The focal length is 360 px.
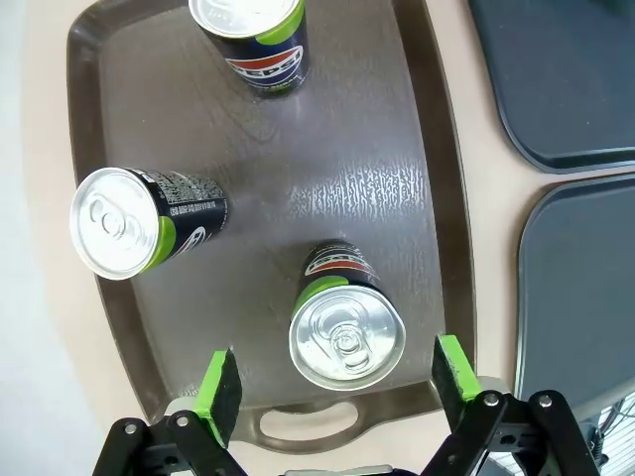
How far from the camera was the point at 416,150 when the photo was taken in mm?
252

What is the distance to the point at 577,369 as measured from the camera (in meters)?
0.303

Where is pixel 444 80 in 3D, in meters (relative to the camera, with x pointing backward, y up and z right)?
(-0.222, 0.124, 0.085)

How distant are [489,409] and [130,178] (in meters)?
0.161

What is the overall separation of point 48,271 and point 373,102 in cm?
32.3

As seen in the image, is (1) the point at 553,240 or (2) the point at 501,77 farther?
(1) the point at 553,240

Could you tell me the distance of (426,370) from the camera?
0.957 feet

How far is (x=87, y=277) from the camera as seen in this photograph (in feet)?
0.884

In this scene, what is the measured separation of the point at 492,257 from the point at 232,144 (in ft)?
0.736

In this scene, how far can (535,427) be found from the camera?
8.0 centimetres

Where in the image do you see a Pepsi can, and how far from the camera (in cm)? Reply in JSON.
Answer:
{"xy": [346, 332], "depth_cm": 15.3}

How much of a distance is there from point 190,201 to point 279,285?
11.0 centimetres

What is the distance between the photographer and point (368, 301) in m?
0.150

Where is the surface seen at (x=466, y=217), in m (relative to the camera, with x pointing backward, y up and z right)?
(-0.240, 0.027, 0.101)

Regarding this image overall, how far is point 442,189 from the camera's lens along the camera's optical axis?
0.832ft

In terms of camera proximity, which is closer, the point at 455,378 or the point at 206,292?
the point at 455,378

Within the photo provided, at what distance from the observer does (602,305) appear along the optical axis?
0.945 ft

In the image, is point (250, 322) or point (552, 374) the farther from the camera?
point (552, 374)
